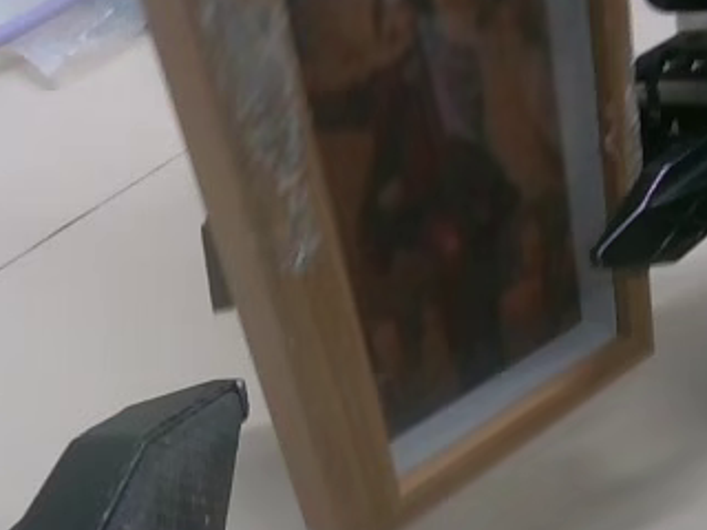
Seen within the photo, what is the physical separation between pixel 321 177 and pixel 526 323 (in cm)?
8.2

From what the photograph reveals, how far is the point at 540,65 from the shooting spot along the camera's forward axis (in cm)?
22.9

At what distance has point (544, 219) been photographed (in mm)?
241

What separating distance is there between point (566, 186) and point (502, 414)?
0.067 meters

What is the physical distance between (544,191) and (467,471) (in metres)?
0.081

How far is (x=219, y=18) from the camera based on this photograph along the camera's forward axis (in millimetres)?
177

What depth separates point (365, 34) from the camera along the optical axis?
0.200 m

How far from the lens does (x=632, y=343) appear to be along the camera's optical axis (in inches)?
10.31

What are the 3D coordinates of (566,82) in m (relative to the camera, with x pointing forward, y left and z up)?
(0.235, -0.058, 0.049)

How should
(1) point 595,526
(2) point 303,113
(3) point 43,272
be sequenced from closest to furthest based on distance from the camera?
(2) point 303,113
(1) point 595,526
(3) point 43,272

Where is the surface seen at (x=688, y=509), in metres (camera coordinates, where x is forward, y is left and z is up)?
(0.282, -0.114, -0.083)

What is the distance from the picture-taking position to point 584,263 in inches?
9.94

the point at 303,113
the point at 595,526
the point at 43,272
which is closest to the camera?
the point at 303,113

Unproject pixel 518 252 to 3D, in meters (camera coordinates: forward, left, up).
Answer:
(0.240, -0.046, 0.003)

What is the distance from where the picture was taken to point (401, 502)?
0.226m

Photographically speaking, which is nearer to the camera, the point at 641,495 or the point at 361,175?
the point at 361,175

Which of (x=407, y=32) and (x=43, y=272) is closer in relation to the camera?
(x=407, y=32)

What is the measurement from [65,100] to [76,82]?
0.059ft

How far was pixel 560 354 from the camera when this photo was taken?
0.832ft

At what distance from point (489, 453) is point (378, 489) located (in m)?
0.036

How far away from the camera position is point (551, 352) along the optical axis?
0.253m

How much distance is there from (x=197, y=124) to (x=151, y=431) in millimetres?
119
